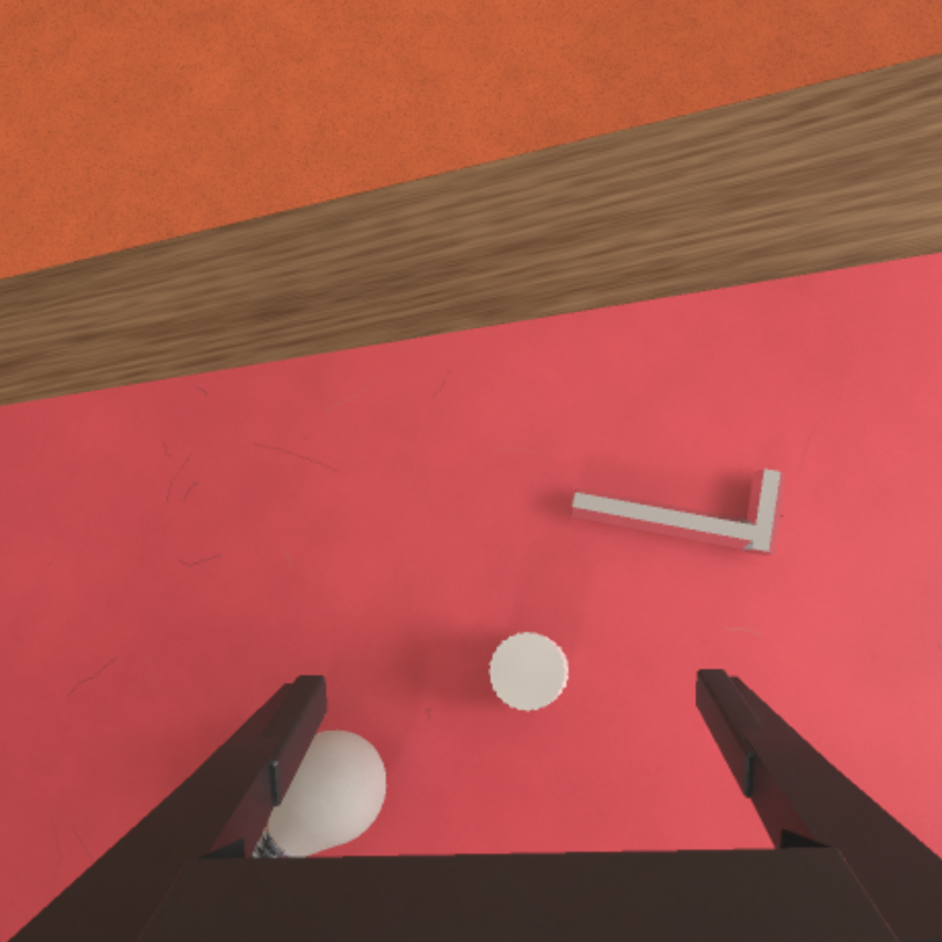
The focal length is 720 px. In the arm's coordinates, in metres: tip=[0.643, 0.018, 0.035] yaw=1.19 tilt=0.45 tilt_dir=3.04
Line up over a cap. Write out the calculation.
Cap: at (528, 672)
Spot straight below the gripper: (532, 684)
Offset right in the picture ≈ -0.001 m
Offset up in the picture ≈ 0.003 m
Picture right, in the arm's axes = (cos(yaw), sin(yaw)) = (cos(1.19), sin(1.19)) = (0.372, 0.928)
Picture up, in the arm's axes = (-sin(yaw), cos(yaw)) = (-0.928, 0.372)
Move = offset right · picture right + offset up · picture up = -0.001 · (0.372, 0.928) + 0.003 · (-0.928, 0.372) = (-0.003, 0.000) m
Goal = tip + move = (0.643, 0.018) + (-0.003, 0.000) = (0.640, 0.018) m
Length of the move = √((-0.003)² + 0.000²) = 0.003 m
Lined up before the move (within 0.02 m)? 0.003 < 0.02, so yes
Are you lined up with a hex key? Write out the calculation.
Hex key: at (694, 522)
Spot straight below the gripper: (532, 684)
Offset right in the picture ≈ 0.048 m
Offset up in the picture ≈ 0.045 m
Picture right, in the arm's axes = (cos(yaw), sin(yaw)) = (cos(1.19), sin(1.19)) = (0.372, 0.928)
Picture up, in the arm's axes = (-sin(yaw), cos(yaw)) = (-0.928, 0.372)
Move = offset right · picture right + offset up · picture up = 0.048 · (0.372, 0.928) + 0.045 · (-0.928, 0.372) = (-0.024, 0.061) m
Goal = tip + move = (0.643, 0.018) + (-0.024, 0.061) = (0.619, 0.079) m
Length of the move = √((-0.024)² + 0.061²) = 0.066 m
Lined up (within 0.02 m)? 0.066 ≥ 0.02, so no
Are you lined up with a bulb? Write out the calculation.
Bulb: at (327, 797)
Spot straight below the gripper: (532, 684)
Offset right in the picture ≈ -0.053 m
Offset up in the picture ≈ -0.027 m
Picture right, in the arm's axes = (cos(yaw), sin(yaw)) = (cos(1.19), sin(1.19)) = (0.372, 0.928)
Picture up, in the arm's axes = (-sin(yaw), cos(yaw)) = (-0.928, 0.372)
Move = offset right · picture right + offset up · picture up = -0.053 · (0.372, 0.928) + (-0.027) · (-0.928, 0.372) = (0.005, -0.059) m
Goal = tip + move = (0.643, 0.018) + (0.005, -0.059) = (0.648, -0.041) m
Length of the move = √(0.005² + (-0.059)²) = 0.059 m
Lined up (within 0.02 m)? 0.059 ≥ 0.02, so no
